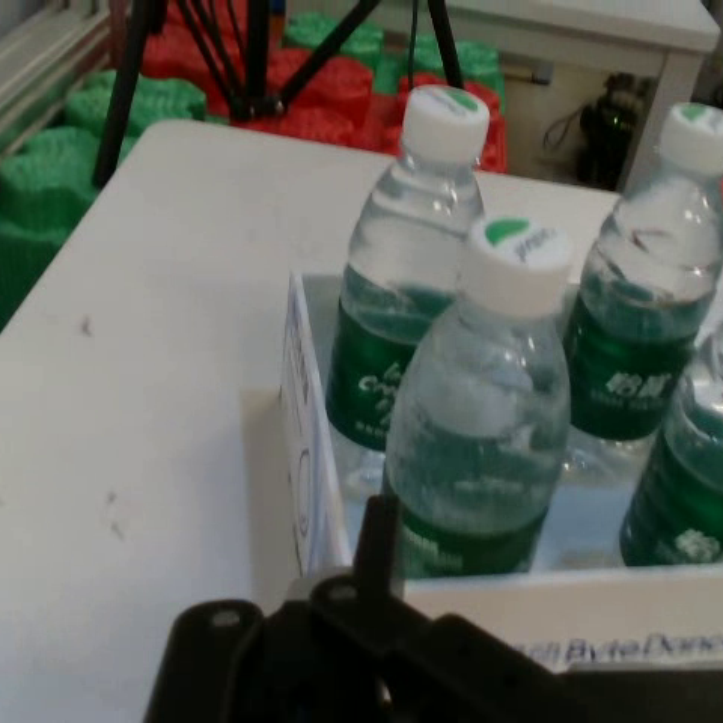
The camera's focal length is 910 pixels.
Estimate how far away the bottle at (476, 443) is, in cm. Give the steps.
Real span ~ 12.1 cm
Endpoints: (456, 574), (512, 219)
Span in pixels = sqrt((512 - 456)**2 + (574 - 219)**2) = 359 px
Distance = focal length * real span / span in pixels = 910 * 12.1 / 359 = 30.7 cm
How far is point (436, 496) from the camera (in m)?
0.295
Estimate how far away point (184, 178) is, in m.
0.679
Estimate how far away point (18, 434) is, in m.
0.442
